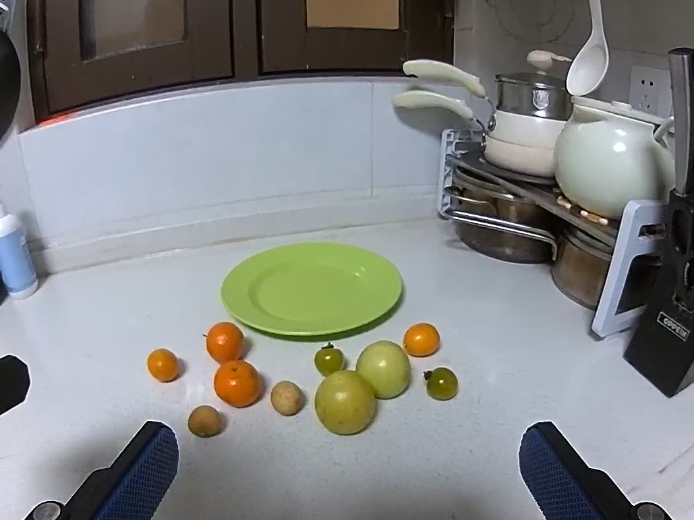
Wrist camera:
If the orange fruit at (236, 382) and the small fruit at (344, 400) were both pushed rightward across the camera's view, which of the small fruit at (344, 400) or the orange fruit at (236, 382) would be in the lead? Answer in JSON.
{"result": "the small fruit"}
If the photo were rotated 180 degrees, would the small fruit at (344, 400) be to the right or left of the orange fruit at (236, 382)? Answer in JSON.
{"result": "left"}
